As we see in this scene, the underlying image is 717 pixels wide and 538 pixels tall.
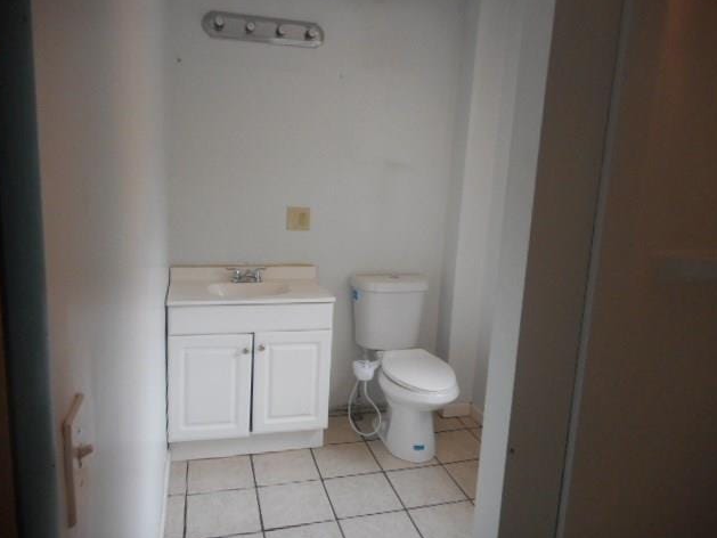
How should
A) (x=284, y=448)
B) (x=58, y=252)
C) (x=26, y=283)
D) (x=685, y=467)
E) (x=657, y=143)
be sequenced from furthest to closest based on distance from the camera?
(x=284, y=448) → (x=685, y=467) → (x=657, y=143) → (x=58, y=252) → (x=26, y=283)

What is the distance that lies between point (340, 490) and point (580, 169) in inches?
77.5

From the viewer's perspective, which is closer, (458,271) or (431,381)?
(431,381)

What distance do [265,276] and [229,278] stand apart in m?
0.19

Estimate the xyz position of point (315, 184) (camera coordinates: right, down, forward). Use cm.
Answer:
(-24, -47, 279)

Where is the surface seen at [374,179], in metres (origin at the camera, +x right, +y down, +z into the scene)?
(0.09, -0.51, 2.88)

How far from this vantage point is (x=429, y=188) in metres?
2.98

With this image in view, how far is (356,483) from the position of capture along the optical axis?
7.65 feet

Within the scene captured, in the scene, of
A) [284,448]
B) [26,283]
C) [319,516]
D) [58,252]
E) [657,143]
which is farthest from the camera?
[284,448]

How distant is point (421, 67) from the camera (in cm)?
284

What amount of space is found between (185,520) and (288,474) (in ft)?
1.69

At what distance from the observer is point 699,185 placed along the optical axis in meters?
0.76

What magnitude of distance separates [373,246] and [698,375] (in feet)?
7.18

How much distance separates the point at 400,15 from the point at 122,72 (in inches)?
83.7

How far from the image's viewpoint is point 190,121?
2544 millimetres

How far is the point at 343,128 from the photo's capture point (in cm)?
278

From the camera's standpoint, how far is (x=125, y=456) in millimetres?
1042

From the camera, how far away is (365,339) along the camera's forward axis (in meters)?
2.82

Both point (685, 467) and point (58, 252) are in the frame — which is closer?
point (58, 252)

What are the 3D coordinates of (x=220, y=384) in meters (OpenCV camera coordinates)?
(-0.65, 0.54, 2.35)

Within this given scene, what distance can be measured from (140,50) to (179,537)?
1.71 metres

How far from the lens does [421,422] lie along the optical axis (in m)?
2.55
